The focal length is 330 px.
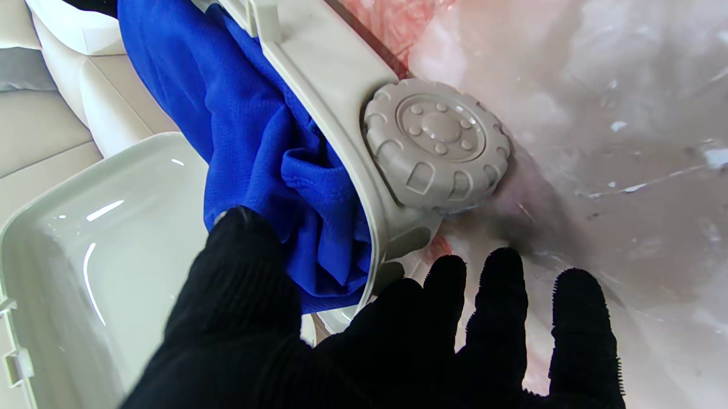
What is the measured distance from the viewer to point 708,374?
0.366 feet

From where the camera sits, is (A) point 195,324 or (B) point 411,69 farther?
(B) point 411,69

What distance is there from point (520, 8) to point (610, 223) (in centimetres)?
8.3

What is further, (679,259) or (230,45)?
(230,45)

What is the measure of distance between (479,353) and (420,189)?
0.06m

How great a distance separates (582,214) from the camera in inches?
4.90

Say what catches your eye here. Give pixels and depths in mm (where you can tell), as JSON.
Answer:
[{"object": "wheel", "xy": [437, 145], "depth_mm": 111}, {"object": "shirt", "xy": [247, 122]}]

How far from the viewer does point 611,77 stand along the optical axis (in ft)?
0.32

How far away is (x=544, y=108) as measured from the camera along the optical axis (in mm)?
118

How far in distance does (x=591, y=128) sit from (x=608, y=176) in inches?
0.72

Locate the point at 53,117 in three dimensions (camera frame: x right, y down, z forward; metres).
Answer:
(-0.502, -0.140, 0.551)

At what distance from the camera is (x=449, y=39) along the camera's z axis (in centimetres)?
13.7

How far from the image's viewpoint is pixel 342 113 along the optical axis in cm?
11.5

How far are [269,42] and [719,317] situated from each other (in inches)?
7.13

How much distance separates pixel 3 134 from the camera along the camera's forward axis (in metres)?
0.52

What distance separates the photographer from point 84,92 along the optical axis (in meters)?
0.58

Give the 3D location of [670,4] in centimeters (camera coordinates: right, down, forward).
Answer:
(7.9, -5.1, 8.0)
